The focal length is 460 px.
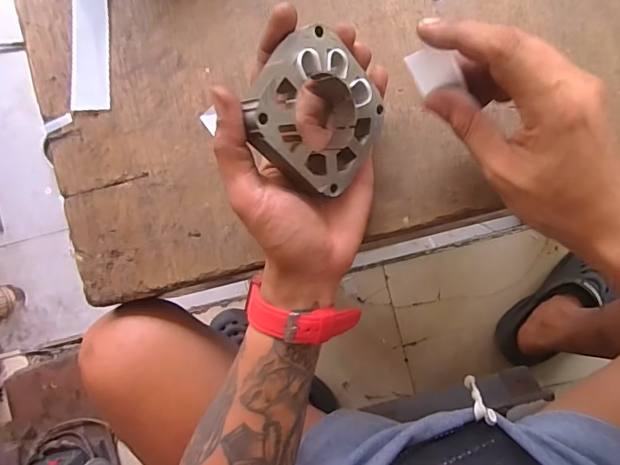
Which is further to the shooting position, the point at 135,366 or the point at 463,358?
the point at 463,358

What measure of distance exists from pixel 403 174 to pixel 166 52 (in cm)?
20.7

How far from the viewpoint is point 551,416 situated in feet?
1.418

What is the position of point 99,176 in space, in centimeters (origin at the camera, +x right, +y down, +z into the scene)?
(-16.4, -4.2, 38.1)

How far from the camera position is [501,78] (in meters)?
0.238

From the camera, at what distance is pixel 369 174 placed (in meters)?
0.323

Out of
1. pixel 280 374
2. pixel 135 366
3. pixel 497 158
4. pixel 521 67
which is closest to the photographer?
pixel 521 67

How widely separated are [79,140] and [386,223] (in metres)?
0.251

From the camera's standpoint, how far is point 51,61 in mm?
391

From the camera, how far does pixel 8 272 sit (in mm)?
1149

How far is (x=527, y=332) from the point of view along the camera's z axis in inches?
27.61

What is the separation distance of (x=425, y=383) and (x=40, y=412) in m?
0.753

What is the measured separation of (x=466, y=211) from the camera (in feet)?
1.094

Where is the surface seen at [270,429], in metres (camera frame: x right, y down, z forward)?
(-0.028, 0.144, 0.326)

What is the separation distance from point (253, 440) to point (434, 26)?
0.288m

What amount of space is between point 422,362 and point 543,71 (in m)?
0.655

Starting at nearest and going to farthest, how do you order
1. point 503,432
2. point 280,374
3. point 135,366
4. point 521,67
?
point 521,67 < point 280,374 < point 135,366 < point 503,432

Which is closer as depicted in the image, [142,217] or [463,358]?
[142,217]

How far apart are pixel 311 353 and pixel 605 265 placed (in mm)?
198

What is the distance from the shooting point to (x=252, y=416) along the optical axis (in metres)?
0.323

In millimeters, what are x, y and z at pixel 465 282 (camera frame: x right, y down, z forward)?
(280, 90, 799)

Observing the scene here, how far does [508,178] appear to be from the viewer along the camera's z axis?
260mm

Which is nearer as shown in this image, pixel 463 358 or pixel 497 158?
pixel 497 158
